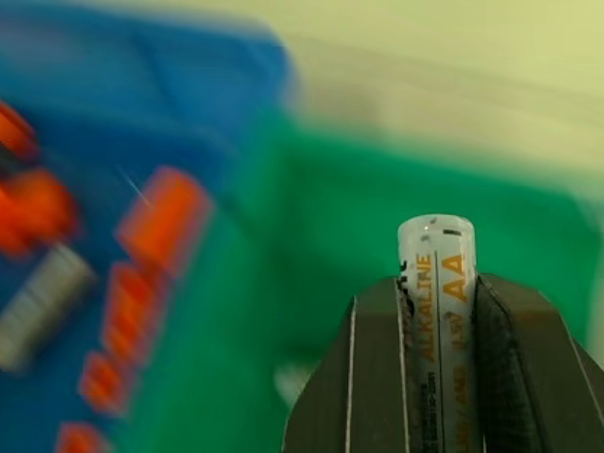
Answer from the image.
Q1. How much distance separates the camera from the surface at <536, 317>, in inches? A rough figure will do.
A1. 3 inches

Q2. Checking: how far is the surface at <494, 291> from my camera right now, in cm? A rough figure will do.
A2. 8 centimetres

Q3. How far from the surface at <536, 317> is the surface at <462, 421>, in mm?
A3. 21 millimetres

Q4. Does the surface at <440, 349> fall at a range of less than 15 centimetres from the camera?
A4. Yep

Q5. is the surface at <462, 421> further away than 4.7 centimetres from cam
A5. Yep

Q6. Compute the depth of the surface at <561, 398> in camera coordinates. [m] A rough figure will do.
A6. 0.06 metres

